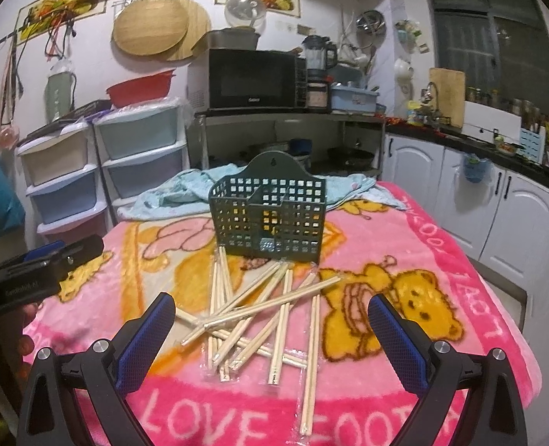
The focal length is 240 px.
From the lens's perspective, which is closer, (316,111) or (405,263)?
(405,263)

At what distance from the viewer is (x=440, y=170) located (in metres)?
1.109

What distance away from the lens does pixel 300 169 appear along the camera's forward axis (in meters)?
0.375

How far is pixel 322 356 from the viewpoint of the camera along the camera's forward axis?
22.1 cm

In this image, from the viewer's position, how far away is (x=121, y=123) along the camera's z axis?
25.21 inches

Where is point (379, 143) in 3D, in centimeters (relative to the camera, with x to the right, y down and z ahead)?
(69.7, -53.6, 140.8)

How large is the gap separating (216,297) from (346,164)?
1263 millimetres

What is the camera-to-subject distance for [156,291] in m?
0.310

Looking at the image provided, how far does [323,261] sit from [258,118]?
2.313 feet

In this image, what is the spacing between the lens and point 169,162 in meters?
0.820

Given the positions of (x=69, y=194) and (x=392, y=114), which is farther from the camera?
(x=392, y=114)

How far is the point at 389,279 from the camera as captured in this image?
324 millimetres

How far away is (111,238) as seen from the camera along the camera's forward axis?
44.6 centimetres

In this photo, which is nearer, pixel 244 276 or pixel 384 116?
pixel 244 276

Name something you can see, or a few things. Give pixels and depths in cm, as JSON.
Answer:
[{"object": "crumpled light blue cloth", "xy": [197, 189], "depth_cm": 59.2}, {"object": "pink cartoon blanket", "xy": [459, 286], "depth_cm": 29.2}, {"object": "dark green perforated utensil holder", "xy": [270, 217], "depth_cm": 36.5}]

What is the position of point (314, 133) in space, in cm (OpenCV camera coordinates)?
(26.7, -60.6, 150.9)

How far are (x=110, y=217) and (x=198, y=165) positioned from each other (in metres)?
0.426

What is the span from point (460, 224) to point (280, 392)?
1.413m
